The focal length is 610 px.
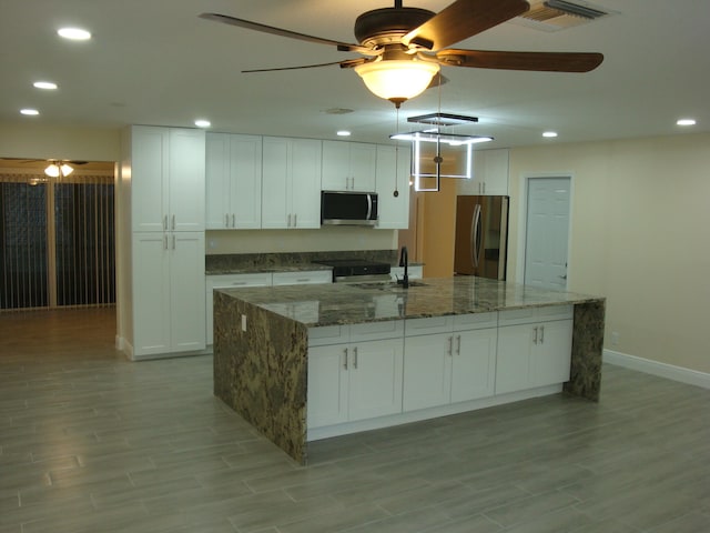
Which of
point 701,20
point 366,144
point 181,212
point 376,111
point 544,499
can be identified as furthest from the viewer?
point 366,144

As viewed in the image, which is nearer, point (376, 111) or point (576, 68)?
point (576, 68)

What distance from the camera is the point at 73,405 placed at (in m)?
4.83

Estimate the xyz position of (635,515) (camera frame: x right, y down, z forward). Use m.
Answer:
(1.49, 1.33, 3.26)

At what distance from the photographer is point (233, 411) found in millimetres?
4727

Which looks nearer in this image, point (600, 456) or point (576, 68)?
point (576, 68)

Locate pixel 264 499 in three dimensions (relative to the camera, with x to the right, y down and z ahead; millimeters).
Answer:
(-494, 1270, 3348)

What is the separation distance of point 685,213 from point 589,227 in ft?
3.47

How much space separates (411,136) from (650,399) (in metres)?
3.10

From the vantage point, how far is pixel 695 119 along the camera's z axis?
499 cm

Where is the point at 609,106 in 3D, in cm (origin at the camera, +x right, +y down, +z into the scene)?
(186, -117, 447)

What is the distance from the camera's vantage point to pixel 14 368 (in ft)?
19.4

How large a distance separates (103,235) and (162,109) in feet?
16.6

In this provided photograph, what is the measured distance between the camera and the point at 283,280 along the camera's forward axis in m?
7.03

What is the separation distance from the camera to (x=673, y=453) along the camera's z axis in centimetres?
413

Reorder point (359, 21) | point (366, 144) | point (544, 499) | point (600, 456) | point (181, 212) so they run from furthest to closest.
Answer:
point (366, 144)
point (181, 212)
point (600, 456)
point (544, 499)
point (359, 21)

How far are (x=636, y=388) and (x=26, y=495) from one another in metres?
4.98

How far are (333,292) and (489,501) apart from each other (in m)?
2.09

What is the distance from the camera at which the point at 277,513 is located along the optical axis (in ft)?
10.5

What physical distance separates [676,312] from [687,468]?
2.52 meters

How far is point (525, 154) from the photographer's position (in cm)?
760

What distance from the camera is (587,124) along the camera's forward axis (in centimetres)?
547

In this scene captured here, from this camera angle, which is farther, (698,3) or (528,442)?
(528,442)
